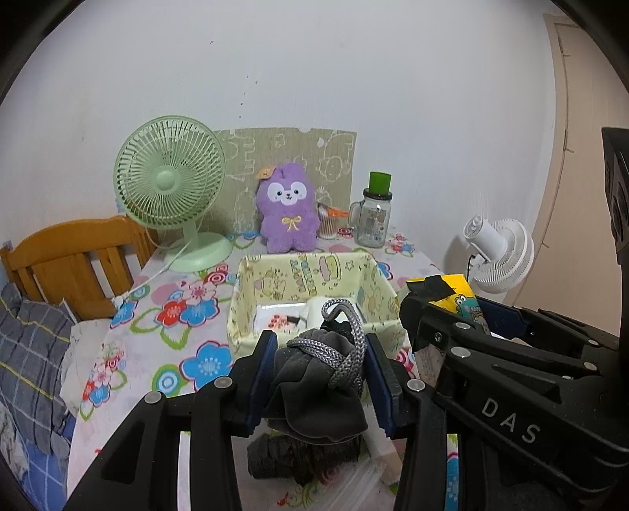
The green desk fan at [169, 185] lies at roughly 33 centimetres from the camera.
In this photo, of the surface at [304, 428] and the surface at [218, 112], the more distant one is the surface at [218, 112].
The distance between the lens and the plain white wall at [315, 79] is 45 centimetres.
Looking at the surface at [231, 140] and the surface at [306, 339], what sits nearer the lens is the surface at [306, 339].
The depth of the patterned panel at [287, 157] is 56 centimetres.
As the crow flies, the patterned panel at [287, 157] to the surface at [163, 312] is 46 centimetres.
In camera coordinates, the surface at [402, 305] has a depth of 13 centimetres.
